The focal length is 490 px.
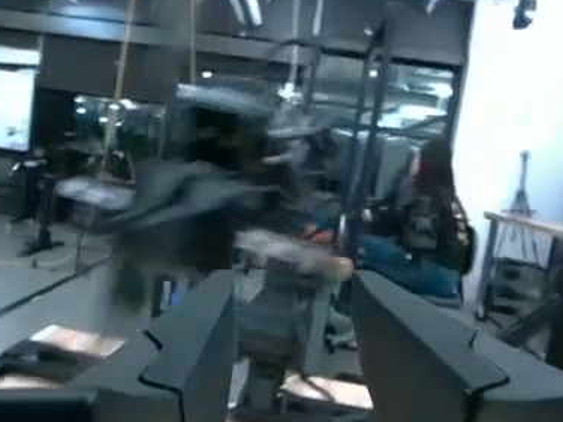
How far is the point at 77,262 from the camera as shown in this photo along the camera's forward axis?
4.154 meters

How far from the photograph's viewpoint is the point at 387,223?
7.611 ft

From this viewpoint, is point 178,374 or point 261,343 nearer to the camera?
point 178,374

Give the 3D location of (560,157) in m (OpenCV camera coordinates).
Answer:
(2.353, -0.452, 4.243)

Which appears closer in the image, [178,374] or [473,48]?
[178,374]

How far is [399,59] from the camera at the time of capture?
474.1cm

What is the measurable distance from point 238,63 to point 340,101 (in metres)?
1.051

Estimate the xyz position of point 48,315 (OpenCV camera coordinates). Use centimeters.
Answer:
(-147.5, 65.7, 296.3)

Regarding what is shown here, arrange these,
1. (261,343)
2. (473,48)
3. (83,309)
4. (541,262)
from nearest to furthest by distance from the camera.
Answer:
(261,343), (83,309), (541,262), (473,48)

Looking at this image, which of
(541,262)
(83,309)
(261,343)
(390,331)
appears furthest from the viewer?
(541,262)

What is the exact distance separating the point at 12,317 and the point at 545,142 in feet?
14.328

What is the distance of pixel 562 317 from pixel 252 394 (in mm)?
398

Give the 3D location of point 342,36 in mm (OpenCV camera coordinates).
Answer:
(567, -1662, 4646)

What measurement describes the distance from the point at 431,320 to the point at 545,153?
4833mm

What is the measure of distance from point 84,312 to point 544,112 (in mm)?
4065

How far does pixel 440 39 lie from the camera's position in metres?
4.701

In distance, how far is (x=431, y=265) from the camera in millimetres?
2279

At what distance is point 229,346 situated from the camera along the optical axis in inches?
3.57

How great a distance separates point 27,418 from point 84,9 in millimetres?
5358

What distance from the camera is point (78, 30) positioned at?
182.61 inches

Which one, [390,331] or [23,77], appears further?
[23,77]

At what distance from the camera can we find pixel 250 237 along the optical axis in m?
0.276

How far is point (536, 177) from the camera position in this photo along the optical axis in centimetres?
436.8
